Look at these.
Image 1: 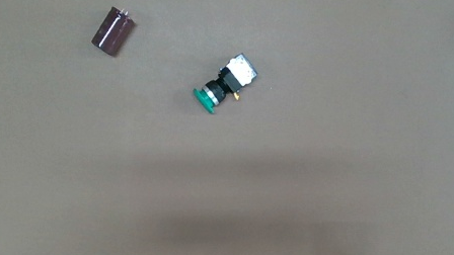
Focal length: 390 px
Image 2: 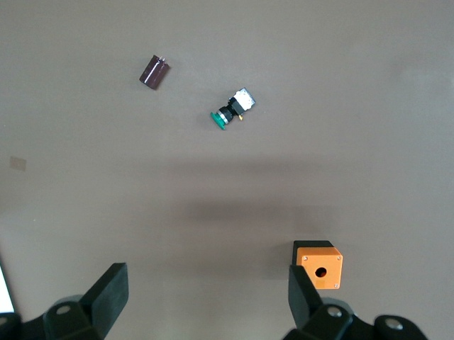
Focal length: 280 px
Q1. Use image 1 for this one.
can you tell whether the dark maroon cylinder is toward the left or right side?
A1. left

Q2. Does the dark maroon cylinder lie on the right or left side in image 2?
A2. left

